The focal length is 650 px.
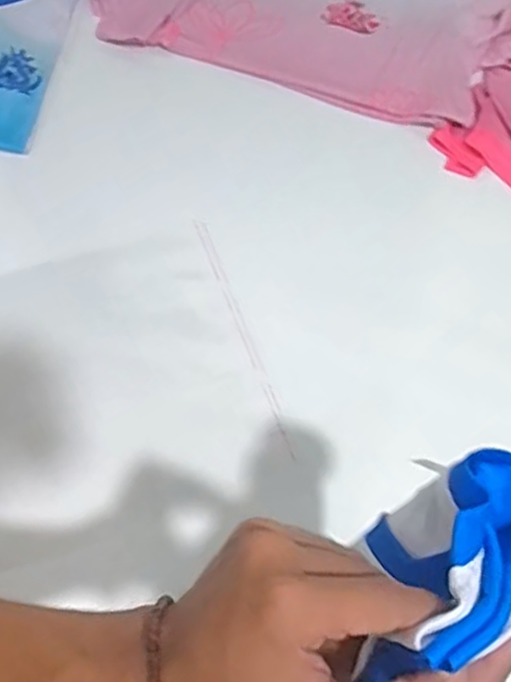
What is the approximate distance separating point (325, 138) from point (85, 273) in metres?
0.354

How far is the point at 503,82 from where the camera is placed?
2.752 feet

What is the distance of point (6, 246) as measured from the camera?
29.87 inches

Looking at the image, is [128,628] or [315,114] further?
[315,114]

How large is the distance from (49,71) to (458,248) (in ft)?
1.849

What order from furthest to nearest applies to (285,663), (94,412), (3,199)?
(3,199), (94,412), (285,663)

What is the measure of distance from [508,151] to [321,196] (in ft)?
0.750

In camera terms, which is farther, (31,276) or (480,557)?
(31,276)

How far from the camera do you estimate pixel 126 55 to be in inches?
33.06

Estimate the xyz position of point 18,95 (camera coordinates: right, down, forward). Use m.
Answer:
(-0.298, -0.308, 0.775)

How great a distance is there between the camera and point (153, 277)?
2.259 feet

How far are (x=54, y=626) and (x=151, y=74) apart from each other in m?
0.717

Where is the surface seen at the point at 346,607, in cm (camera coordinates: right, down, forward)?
(3.5, 10.2, 26.6)

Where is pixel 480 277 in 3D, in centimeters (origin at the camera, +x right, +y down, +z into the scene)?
(26.5, -7.6, 78.7)

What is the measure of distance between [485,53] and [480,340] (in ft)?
1.270

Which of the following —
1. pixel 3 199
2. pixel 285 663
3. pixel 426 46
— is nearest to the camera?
pixel 285 663

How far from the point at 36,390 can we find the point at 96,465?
0.098 metres

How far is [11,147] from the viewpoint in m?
0.760

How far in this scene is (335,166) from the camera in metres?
0.816

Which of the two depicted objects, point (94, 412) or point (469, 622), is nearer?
point (469, 622)

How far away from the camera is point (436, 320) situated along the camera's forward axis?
0.796 metres

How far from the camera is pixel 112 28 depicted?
0.838 meters

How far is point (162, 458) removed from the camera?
24.47 inches
